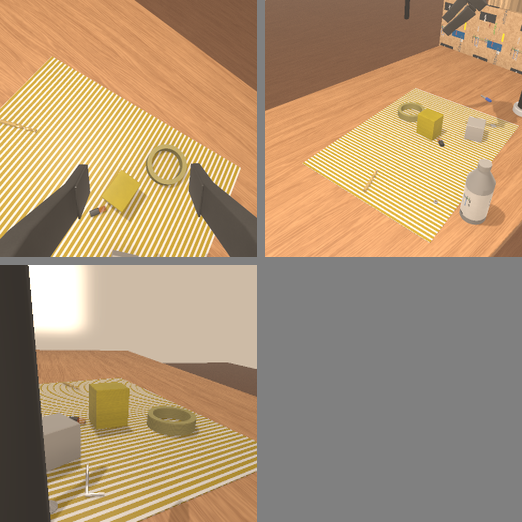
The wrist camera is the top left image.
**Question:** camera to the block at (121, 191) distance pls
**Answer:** It's roughly 0.425 m from the lens.

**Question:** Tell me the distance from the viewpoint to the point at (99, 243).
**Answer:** Around 0.459 m.

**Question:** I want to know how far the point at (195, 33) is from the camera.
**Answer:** 1.567 m, roughly.

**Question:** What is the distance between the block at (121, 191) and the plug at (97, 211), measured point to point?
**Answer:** My estimate is 0.090 m.

